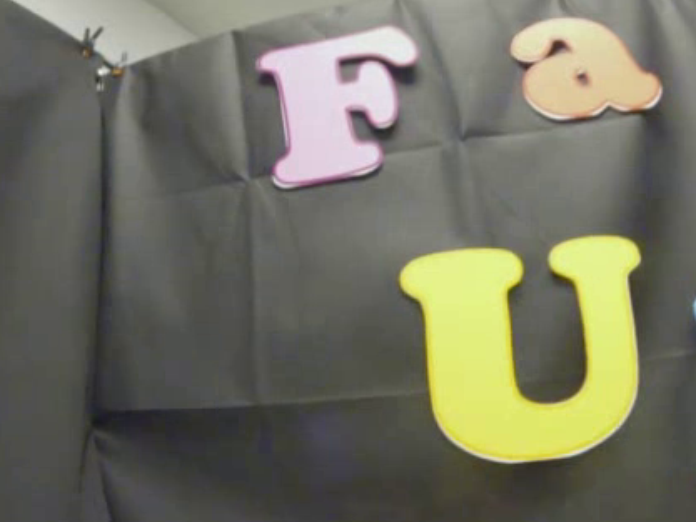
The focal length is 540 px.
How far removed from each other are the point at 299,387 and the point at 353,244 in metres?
0.27

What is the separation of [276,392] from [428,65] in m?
0.71

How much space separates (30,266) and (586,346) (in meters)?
0.89

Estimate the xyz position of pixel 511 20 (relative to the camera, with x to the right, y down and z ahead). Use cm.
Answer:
(35.2, -52.9, 92.0)

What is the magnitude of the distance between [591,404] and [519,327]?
16.0cm

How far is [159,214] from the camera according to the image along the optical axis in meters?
0.97

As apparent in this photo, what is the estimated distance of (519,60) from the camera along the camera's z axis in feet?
2.88

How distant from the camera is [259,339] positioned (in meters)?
0.82

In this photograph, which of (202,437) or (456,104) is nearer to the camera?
(202,437)

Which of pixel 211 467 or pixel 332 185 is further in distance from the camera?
pixel 332 185

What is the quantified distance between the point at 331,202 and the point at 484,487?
55.1 centimetres

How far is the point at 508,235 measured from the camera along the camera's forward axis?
0.78 metres

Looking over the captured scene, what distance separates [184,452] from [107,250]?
0.48 m

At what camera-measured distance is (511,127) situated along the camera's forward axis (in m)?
0.84

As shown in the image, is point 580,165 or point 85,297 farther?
point 85,297

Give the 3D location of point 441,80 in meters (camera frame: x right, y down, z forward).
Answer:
(0.185, -0.366, 0.913)

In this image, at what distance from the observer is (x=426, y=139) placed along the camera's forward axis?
87.8cm

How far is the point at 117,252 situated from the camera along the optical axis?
959 mm

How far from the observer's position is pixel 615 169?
76.6 cm

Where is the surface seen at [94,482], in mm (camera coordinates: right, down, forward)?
(-421, 434, 764)

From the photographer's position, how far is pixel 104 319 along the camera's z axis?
90.6 centimetres
